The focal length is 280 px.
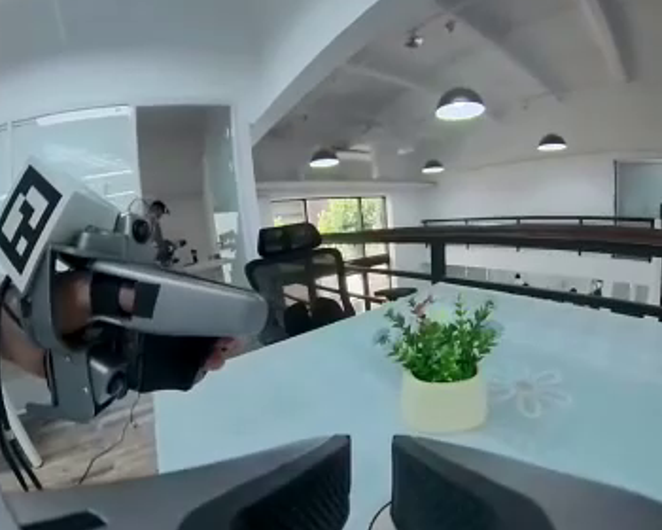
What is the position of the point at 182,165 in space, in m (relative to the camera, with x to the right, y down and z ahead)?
(-2.346, -1.571, 4.248)

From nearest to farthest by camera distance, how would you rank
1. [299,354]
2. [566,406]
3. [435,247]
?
[566,406]
[299,354]
[435,247]

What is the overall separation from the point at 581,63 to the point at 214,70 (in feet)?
17.637

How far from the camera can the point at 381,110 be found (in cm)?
539.5

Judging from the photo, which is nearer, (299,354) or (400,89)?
(299,354)

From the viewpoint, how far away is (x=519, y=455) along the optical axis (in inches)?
10.18

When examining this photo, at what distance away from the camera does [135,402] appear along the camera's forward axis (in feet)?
6.477

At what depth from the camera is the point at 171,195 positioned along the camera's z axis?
4270mm

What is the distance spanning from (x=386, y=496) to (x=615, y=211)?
6.971 m

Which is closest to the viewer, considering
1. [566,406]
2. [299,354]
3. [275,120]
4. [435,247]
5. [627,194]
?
[566,406]

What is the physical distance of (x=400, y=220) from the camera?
6675 millimetres

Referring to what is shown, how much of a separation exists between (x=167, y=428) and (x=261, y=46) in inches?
131.42

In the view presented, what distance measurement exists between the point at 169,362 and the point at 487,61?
17.713 ft

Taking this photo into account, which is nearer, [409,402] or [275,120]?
[409,402]

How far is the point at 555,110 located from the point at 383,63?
379.4cm

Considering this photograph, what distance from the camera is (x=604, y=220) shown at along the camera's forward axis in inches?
170.78

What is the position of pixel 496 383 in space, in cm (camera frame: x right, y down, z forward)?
(27.9, 20.0, 41.0)

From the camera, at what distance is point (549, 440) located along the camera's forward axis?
26.4 cm

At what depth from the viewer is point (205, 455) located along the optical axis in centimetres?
35.0

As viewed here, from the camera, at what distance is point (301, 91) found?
85.19 inches

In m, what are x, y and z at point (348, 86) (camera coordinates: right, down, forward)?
(0.240, -3.031, 4.465)

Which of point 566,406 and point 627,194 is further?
point 627,194

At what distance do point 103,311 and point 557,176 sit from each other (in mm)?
7174
